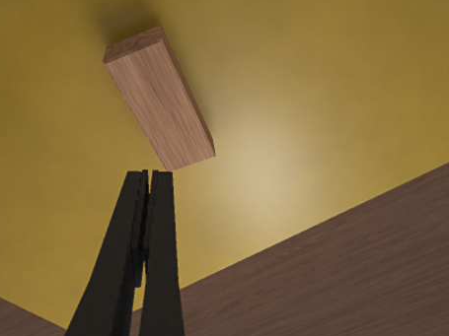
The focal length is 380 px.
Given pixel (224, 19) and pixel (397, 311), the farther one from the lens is pixel (397, 311).
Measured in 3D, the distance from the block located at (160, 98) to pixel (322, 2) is 3 in.
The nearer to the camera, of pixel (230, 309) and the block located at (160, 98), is the block located at (160, 98).
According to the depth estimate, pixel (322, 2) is 7 in from the camera.
